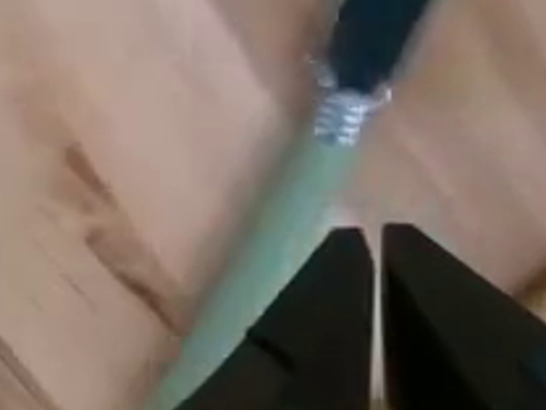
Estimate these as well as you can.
- Does pixel <93, 3> or pixel <266, 408> sit farther from the camera?
[A] pixel <266, 408>
[B] pixel <93, 3>
- [B]
- Is the separation between pixel <542, 408> and the camera under 0.15 meters?
[A] Yes
[B] No
- [A]
- Need to know the nearer one: pixel <292, 390> or pixel <72, 19>.
[A] pixel <72, 19>
[B] pixel <292, 390>
- [B]
- Need the camera-distance difference: pixel <30, 185> minus pixel <510, 11>.
[A] 0.032 meters
[B] 0.018 meters
- [A]
- How much distance separates the camera from the pale-green-handled knife located at <303, 211>?
[A] 0.097 meters
[B] 0.190 meters
- [B]
